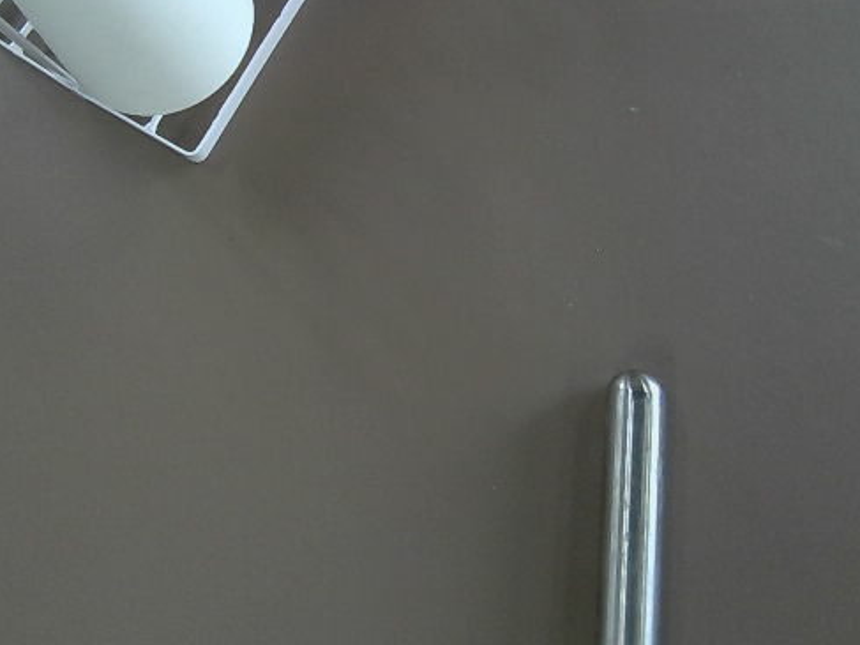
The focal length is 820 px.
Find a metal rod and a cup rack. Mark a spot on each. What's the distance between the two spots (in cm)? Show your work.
Metal rod: at (634, 485), depth ≈ 33.7 cm
Cup rack: at (9, 34), depth ≈ 31.3 cm
Difference in the image plane ≈ 30.5 cm
Depth difference = 33.7 - 31.3 = 2.4 cm
Distance = √(difference in the image plane² + depth difference²) = √(30.5² + 2.4²) = 30.6 cm
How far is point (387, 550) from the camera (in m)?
0.355
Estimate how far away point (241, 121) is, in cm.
38.8
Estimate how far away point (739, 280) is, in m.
0.366
